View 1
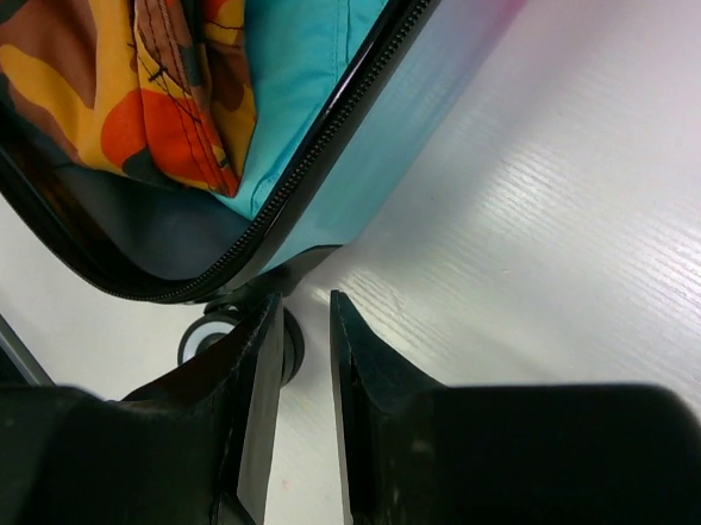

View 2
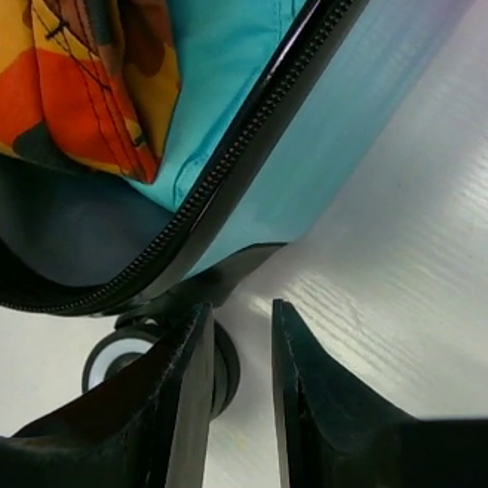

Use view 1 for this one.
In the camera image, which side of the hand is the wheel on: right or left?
left

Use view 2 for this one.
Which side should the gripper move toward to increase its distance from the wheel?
right

